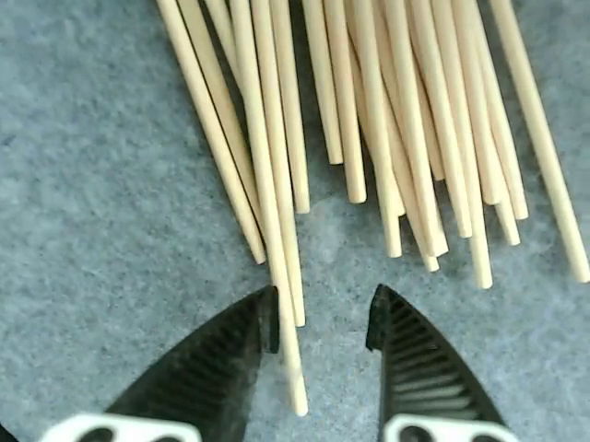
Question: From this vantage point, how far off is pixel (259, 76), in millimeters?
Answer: Approx. 137 mm

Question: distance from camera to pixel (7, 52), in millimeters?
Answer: Approx. 133 mm

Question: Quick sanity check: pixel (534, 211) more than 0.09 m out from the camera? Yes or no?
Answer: Yes

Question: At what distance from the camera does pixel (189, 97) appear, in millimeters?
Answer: Approx. 138 mm

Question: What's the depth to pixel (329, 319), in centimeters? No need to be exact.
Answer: Approx. 16 cm

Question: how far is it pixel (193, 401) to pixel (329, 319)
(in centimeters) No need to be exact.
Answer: Approx. 8 cm

